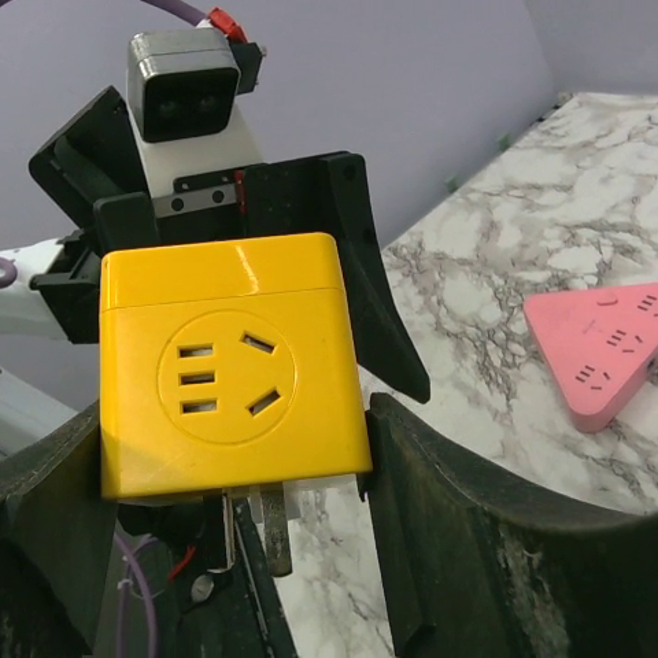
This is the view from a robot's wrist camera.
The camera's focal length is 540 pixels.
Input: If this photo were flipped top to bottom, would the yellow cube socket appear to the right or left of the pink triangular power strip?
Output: left
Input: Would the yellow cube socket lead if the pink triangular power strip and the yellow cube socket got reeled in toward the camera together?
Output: yes
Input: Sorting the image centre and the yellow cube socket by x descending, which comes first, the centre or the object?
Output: the centre
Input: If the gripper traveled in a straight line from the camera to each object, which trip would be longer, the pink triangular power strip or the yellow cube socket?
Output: the pink triangular power strip
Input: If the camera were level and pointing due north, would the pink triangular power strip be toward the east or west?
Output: east
